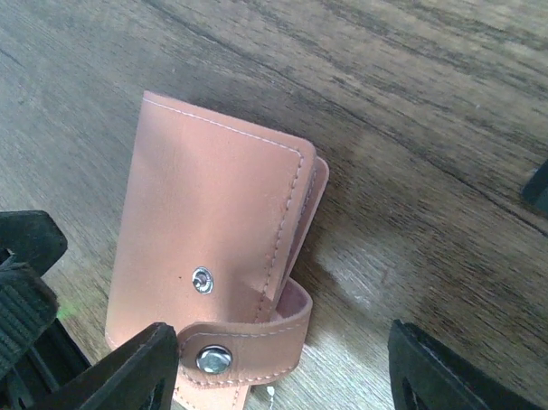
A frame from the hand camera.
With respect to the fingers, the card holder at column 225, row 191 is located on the left.
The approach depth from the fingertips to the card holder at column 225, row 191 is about 0.026 metres.
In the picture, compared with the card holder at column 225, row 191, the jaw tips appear lower.
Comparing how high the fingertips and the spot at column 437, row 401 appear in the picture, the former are higher.
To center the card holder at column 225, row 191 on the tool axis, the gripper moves 0.017 metres left and 0.034 metres up.
